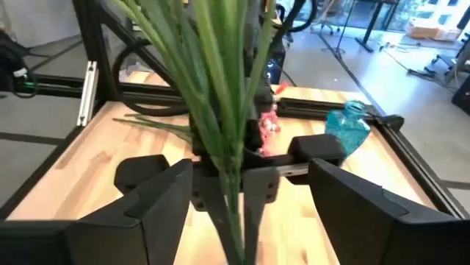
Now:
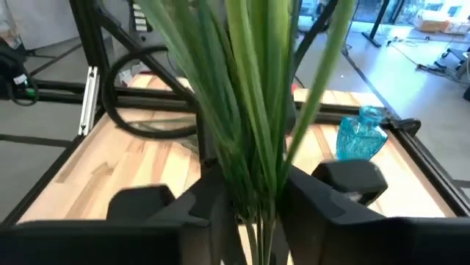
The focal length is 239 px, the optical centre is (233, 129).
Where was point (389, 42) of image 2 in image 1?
[381, 47]
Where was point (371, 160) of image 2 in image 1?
[357, 152]
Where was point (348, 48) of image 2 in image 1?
[341, 52]
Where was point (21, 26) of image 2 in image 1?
[16, 24]
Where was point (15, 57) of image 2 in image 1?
[16, 50]
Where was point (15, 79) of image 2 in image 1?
[15, 72]
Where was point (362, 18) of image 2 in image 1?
[356, 24]
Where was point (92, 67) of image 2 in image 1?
[92, 61]
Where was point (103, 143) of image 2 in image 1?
[101, 133]
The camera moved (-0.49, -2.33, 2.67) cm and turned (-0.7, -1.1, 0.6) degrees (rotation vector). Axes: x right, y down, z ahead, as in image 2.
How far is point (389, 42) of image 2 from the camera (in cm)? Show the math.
Same point in image 1: (381, 47)
Lens distortion: small
Without the rotation = (381, 47) rotated by (0.7, 1.1, -0.6) degrees = (387, 41)
Shift in x = 387 - 389 = -2 px, too small to triangulate
Depth ≈ 398.8 cm
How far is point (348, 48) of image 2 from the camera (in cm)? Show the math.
Same point in image 1: (341, 52)
Lens distortion: small
Without the rotation = (341, 52) rotated by (0.7, 1.1, -0.6) degrees = (346, 47)
Shift in x = 346 - 348 = -2 px, too small to triangulate
Depth ≈ 364.3 cm
